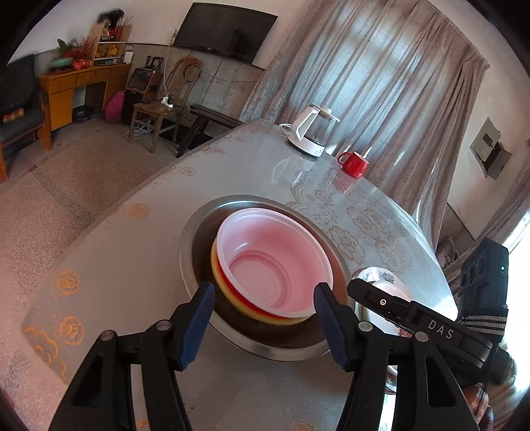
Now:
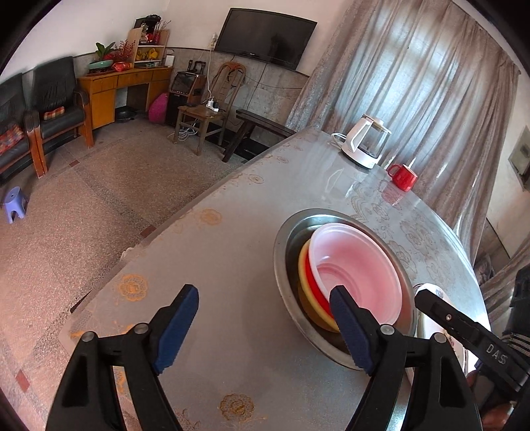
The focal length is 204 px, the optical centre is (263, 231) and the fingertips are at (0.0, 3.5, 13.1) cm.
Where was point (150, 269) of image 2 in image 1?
[82, 264]
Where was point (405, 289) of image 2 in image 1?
[339, 274]
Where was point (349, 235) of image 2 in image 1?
[271, 219]
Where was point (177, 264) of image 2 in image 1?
[106, 258]
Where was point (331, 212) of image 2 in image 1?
[253, 198]
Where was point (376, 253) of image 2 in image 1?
[304, 237]
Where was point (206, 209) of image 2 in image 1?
[135, 203]
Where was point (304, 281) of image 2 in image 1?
[216, 270]
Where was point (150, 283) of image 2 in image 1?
[82, 277]
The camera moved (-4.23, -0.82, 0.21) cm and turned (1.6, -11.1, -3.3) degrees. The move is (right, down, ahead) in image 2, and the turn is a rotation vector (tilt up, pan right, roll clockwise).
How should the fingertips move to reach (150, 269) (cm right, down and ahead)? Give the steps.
Same point in image 1: (82, 264)
Lens distortion: too large to triangulate
Estimated depth: about 16.4 cm
Right of the camera: about -10.3 cm
Down from the camera: about 3.5 cm
Offset = (right, down, depth) - fingertips = (-10.3, 3.5, 16.4) - (0.0, 3.5, 13.1) = (-10.3, 0.0, 3.3) cm
Would the fingertips close on that exact spot? no
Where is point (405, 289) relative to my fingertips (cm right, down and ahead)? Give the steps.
Same point in image 1: (339, 274)
Lens distortion: too large to triangulate
Estimated depth: about 18.6 cm
Right of the camera: about 16.4 cm
Down from the camera: about 6.7 cm
Offset = (right, down, depth) - fingertips = (16.4, 6.7, 18.6) - (0.0, 3.5, 13.1) = (16.4, 3.2, 5.5) cm
Would the fingertips close on that exact spot? no
